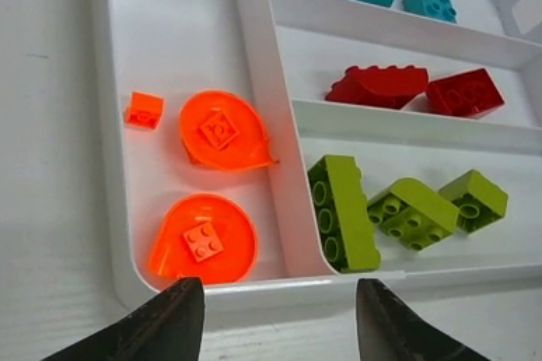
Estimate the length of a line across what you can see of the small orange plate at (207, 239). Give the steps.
True span ≈ 4.7 cm
Edge pixels: (161, 226), (255, 258)
Span in pixels = √((255 - 161)² + (258 - 226)²) = 99 px
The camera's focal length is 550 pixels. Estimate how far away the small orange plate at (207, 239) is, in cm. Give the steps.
Distance = focal length × true span / span in pixels = 550 × 4.7 / 99 = 26.1 cm
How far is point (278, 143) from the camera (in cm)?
29.3
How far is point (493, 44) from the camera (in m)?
0.422
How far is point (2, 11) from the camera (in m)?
0.272
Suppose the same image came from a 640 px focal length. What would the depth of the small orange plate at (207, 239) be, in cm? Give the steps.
Distance = focal length × true span / span in pixels = 640 × 4.7 / 99 = 30.4 cm
